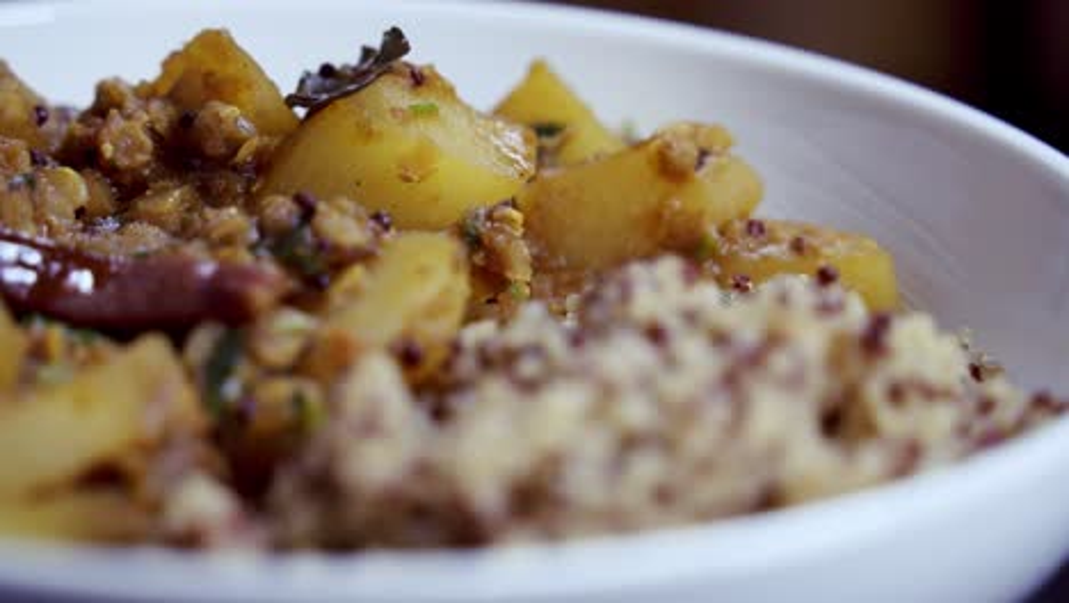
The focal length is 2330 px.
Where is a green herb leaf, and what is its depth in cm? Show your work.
Location: (348, 74)
Opposite edges: (291, 106), (407, 42)
Size in the image = √((407 − 291)² + (106 − 42)²) = 132 px
Actual size ≈ 1.8 cm
Depth = focal length × actual size / size in the image = 2330 × 1.8 / 132 = 31.8 cm
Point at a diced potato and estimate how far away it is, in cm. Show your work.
Location: (405, 151)
Opposite edges: (279, 149), (533, 156)
Size in the image = √((533 − 279)² + (156 − 149)²) = 254 px
Actual size ≈ 3.2 cm
Depth = focal length × actual size / size in the image = 2330 × 3.2 / 254 = 29.4 cm
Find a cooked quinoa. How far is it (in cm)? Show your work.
Location: (640, 416)
Opposite edges: (284, 471), (1045, 403)
Size in the image = √((1045 − 284)² + (471 − 403)²) = 764 px
Actual size ≈ 7.5 cm
Depth = focal length × actual size / size in the image = 2330 × 7.5 / 764 = 22.9 cm
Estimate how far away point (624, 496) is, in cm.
21.9
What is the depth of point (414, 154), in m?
0.29
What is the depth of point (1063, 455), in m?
0.23
